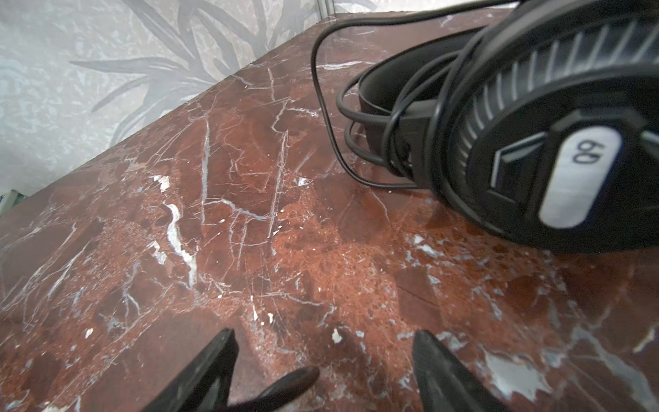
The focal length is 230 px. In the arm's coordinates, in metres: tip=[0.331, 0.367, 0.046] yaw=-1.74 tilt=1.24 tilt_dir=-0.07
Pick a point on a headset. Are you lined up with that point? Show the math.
Headset: at (511, 113)
Spot straight below the gripper: (337, 361)
Gap right in the image ≈ 0.084 m
Gap up in the image ≈ 0.050 m
Image right, in the arm's axes = (cos(yaw), sin(yaw)) = (cos(-1.74), sin(-1.74)) = (-0.168, -0.986)
Image up, in the arm's axes = (-sin(yaw), cos(yaw)) = (0.986, -0.168)
Move = gap right × image right + gap up × image up = 0.084 × (-0.168, -0.986) + 0.050 × (0.986, -0.168) = (0.035, -0.091) m
Target = tip + move = (0.331, 0.367) + (0.035, -0.091) = (0.366, 0.276) m
Distance to move = √(0.035² + (-0.091)²) = 0.097 m
Lined up (within 0.02 m)? 0.097 ≥ 0.02, so no
